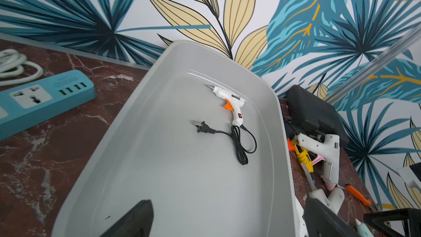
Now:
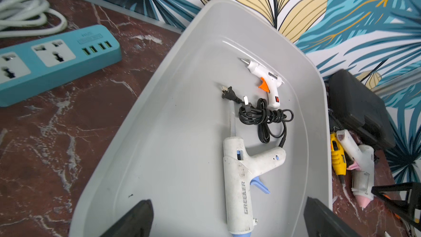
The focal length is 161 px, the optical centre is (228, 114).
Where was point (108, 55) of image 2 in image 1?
[83, 94]
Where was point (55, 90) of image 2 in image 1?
[30, 129]
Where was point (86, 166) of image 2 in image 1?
[61, 195]
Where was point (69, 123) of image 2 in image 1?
[44, 158]
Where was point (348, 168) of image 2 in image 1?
[313, 163]
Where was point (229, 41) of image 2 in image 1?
[194, 72]
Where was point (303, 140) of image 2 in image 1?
[267, 146]
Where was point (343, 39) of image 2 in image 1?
[287, 61]
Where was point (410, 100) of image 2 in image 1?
[353, 103]
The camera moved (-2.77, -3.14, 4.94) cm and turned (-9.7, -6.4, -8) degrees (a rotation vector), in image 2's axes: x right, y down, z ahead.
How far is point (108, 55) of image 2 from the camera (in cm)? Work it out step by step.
Match in image 1: (83, 94)
Lens distortion: small
Corrected for the turn = (83, 94) rotated by (9.7, 6.4, 8) degrees = (113, 50)
Shift in x = 113 - 108 = 5 px, too small to triangulate
Estimated depth ≈ 25.8 cm
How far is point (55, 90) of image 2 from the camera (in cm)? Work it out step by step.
Match in image 1: (30, 129)
Lens distortion: small
Corrected for the turn = (30, 129) rotated by (9.7, 6.4, 8) degrees = (70, 78)
Shift in x = 70 - 55 = 15 px
Pixels from centre = 70 - 228 = -158 px
Depth = (focal length * move right - pixels from centre * move ahead) / shift = (161 * (-2.77) - (-158) * 4.94) / 15 = (-445.97 - (-780.52)) / 15 = 334.55 / 15 = 22.3 cm
